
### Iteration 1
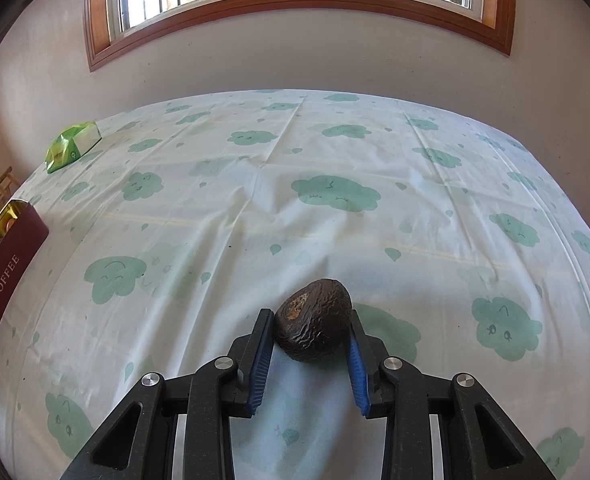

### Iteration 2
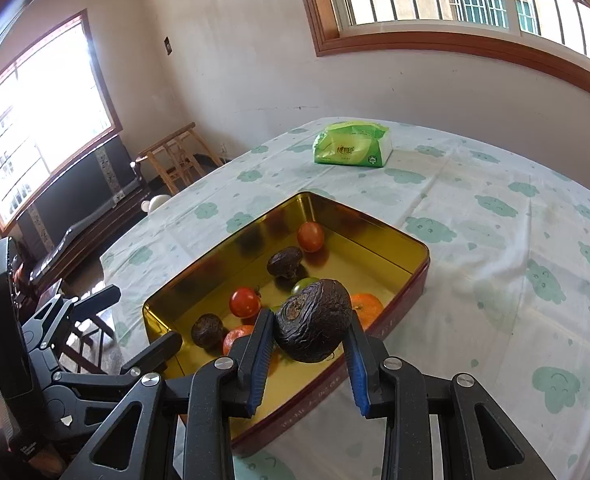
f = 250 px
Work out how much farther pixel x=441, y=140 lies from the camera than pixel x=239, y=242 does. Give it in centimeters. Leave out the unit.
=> 18.0
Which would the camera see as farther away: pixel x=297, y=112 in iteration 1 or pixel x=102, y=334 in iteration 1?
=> pixel x=297, y=112 in iteration 1
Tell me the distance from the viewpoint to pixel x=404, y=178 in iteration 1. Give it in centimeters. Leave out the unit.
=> 21.8
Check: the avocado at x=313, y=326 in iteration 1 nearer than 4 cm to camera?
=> no
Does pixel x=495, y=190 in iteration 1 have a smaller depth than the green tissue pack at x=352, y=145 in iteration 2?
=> yes
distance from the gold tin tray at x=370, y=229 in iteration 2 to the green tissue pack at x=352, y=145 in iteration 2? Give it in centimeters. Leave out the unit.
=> 22.8
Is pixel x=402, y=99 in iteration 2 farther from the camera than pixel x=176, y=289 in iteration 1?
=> yes
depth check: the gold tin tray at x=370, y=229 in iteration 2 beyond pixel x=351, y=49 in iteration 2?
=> no
